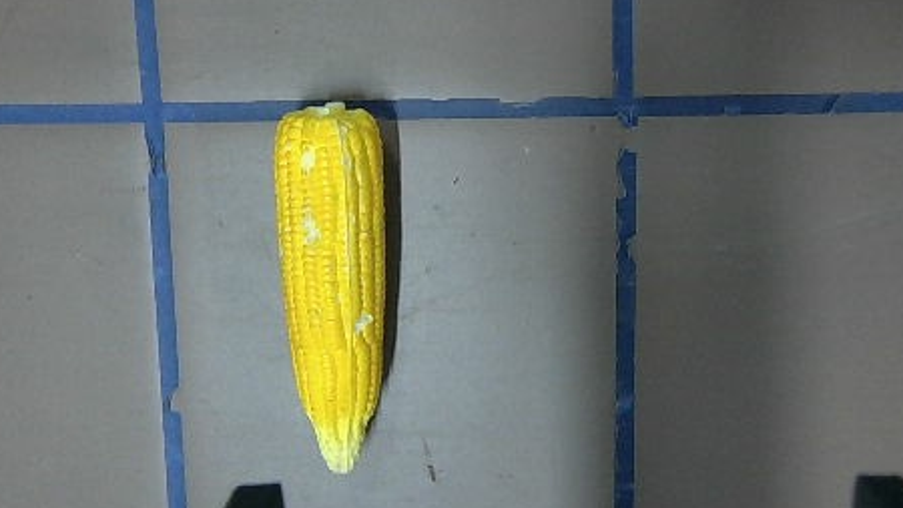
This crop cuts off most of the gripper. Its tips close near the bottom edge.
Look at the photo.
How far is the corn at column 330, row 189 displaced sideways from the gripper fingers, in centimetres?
left by 8.6 cm

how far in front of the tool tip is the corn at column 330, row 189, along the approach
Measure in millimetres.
270 mm

